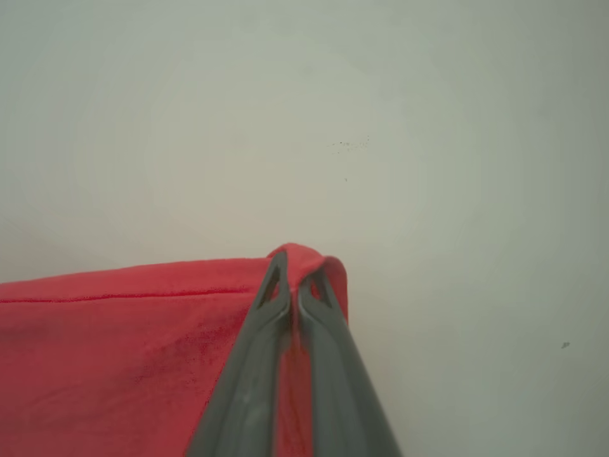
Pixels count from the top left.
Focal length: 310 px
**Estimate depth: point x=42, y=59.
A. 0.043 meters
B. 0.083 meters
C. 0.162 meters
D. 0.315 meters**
D. 0.315 meters

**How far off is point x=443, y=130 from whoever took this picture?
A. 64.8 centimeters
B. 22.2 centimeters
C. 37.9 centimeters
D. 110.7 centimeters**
B. 22.2 centimeters

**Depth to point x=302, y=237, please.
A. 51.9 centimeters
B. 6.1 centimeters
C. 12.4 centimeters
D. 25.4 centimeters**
D. 25.4 centimeters

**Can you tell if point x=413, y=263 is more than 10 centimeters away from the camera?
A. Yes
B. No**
A. Yes

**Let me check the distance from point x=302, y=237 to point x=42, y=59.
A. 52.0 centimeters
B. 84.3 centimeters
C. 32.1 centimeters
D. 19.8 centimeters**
C. 32.1 centimeters

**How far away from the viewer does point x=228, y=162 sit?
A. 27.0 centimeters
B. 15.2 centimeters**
A. 27.0 centimeters

